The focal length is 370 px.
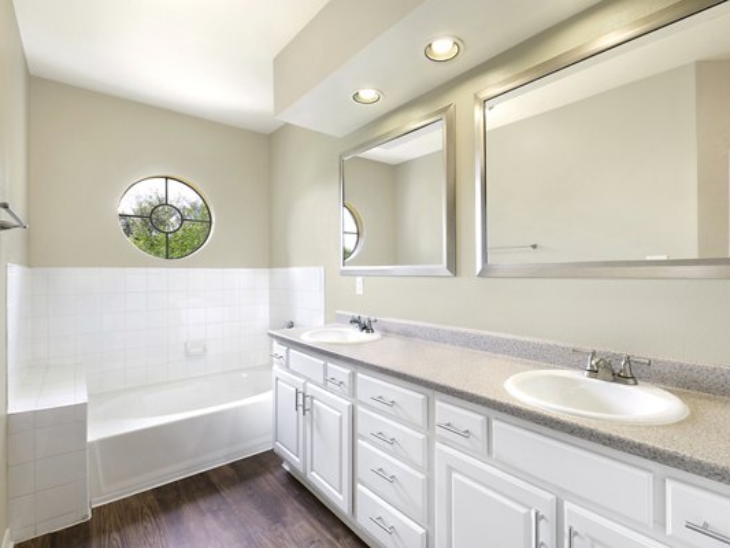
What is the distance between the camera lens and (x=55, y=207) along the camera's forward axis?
108 inches

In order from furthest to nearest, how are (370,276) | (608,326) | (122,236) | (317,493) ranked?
(122,236)
(370,276)
(317,493)
(608,326)

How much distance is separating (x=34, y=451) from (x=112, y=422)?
1.60 ft

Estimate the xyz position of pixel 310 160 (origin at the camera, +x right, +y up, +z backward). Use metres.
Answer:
(-0.46, 0.95, -3.13)

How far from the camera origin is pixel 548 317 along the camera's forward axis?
153 cm

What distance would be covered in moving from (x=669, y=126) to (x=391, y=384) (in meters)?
1.34

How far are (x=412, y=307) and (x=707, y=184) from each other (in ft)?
4.56

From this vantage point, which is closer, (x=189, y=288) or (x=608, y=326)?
(x=608, y=326)

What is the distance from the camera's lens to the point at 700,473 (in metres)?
0.75

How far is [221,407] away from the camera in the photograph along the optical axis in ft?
8.38

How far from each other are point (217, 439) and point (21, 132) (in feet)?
7.34

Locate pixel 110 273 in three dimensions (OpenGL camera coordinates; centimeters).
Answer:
(-198, 1, -295)

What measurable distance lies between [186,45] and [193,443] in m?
2.46

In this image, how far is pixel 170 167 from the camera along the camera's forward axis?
3.20 meters

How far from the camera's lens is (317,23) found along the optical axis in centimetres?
197

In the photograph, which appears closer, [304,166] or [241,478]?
[241,478]

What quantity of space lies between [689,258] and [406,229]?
1.32 meters

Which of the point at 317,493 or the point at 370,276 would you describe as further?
the point at 370,276

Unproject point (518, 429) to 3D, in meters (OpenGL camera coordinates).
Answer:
(0.45, -0.45, -1.08)

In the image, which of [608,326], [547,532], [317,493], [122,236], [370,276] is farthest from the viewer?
[122,236]

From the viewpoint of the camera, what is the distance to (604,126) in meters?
1.38

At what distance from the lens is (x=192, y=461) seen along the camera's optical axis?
2.43 meters

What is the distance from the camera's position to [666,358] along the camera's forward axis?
122cm
